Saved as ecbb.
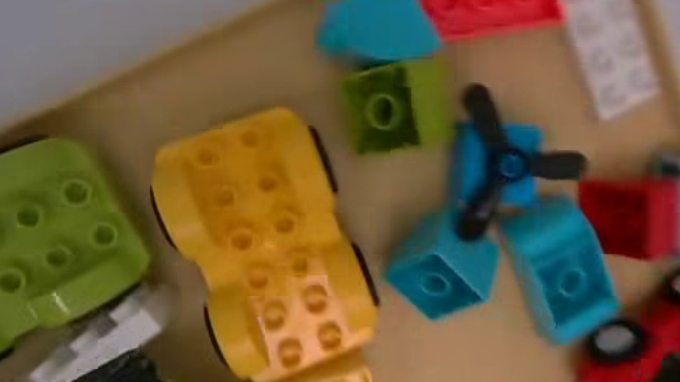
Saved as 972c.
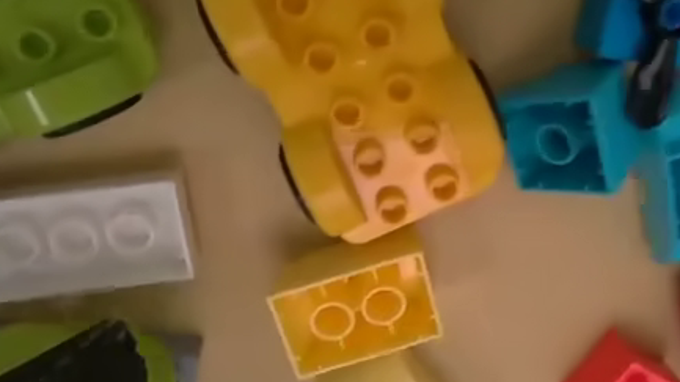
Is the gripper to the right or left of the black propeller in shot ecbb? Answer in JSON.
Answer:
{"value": "left"}
